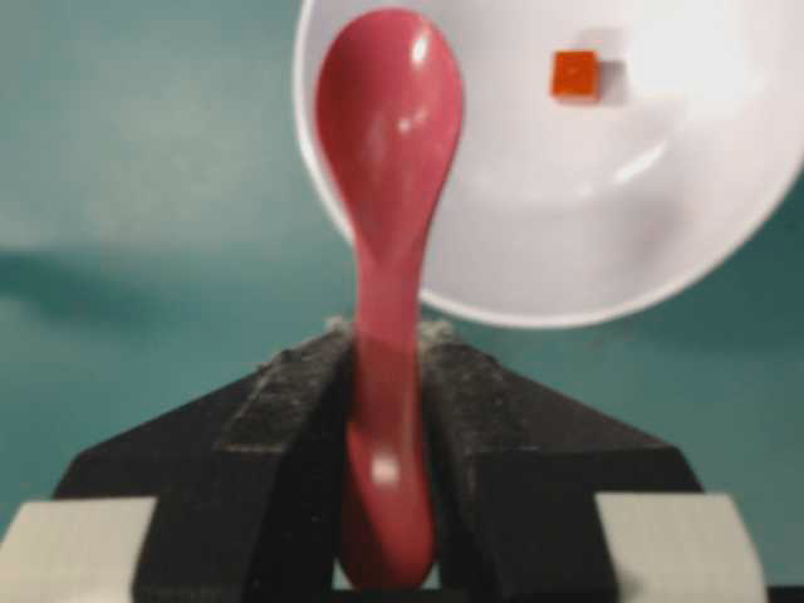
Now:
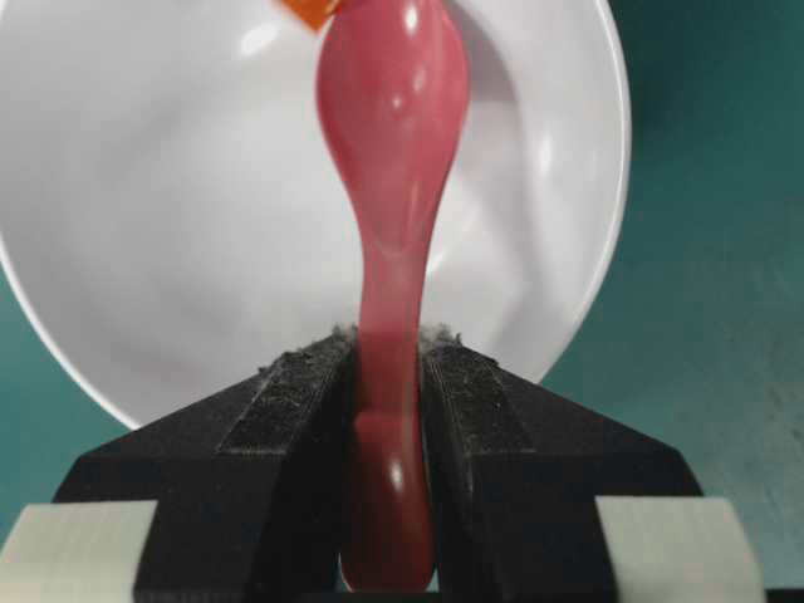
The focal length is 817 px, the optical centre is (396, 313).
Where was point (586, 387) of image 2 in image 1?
[720, 328]
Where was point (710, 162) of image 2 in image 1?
out of view
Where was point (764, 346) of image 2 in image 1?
out of view
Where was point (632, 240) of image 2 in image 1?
[788, 206]
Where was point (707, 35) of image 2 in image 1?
out of view
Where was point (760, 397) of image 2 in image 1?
out of view
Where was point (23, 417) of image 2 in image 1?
[225, 274]
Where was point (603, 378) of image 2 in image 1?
[737, 323]
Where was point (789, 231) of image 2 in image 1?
out of view
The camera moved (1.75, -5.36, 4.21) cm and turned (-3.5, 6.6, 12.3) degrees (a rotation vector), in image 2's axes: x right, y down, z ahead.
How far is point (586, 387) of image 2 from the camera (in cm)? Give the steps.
In image 1: (720, 328)
Lens distortion: small
With the camera's turn undone = (720, 328) rotated by (3.5, -6.6, -12.3) degrees = (608, 222)
Disparity in y = 222 - 387 = -165 px
Pixels from centre = 222 - 313 = -91 px
Depth = (focal length × move down - pixels from centre × move ahead) / disparity = (817 × (-5.36) - (-91) × 4.21) / (-165) = (-4379.12 - (-383.11)) / (-165) = -3996.01 / (-165) = 24.2 cm
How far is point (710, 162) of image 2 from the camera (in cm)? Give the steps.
In image 1: out of view, so can't triangulate
Estimated depth ≈ 22.3 cm
